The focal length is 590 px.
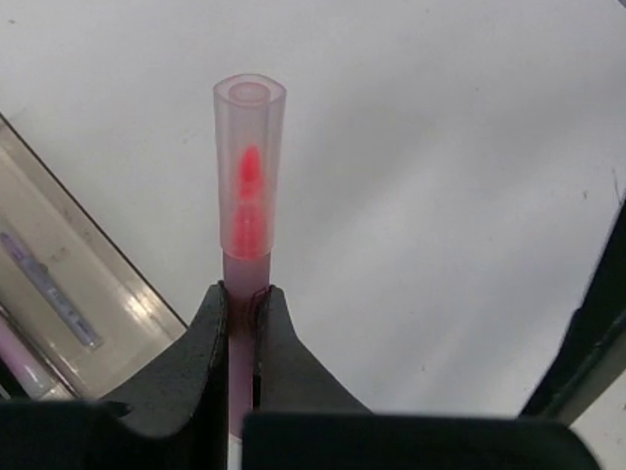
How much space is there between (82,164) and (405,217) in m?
0.28

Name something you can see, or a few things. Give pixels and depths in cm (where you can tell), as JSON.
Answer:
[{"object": "pink pen", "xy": [247, 204], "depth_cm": 12.1}, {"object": "thin pale pen", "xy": [42, 277], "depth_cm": 40.5}, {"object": "white table", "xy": [426, 89], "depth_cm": 59.4}, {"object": "clear three-compartment tray", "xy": [53, 232]}]

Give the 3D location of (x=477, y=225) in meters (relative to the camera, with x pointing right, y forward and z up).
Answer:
(0.154, 0.567, 0.009)

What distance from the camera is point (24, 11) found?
46.6cm

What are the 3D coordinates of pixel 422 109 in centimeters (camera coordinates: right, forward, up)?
(10.6, 58.5, 12.3)

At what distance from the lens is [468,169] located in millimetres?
583

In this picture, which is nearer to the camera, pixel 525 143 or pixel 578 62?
pixel 525 143

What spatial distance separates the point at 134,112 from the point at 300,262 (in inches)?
7.27

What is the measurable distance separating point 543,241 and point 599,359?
0.47 m

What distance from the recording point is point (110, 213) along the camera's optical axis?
1.457 feet

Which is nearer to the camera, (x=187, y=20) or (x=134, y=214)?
(x=134, y=214)

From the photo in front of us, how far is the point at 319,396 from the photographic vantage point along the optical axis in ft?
0.27

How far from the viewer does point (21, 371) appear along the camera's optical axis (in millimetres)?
374

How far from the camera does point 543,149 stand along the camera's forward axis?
0.63m

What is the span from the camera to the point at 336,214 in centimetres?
51.5

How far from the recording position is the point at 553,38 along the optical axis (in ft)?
2.24

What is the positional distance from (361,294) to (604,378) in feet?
1.11

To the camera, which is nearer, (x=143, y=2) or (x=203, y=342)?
(x=203, y=342)
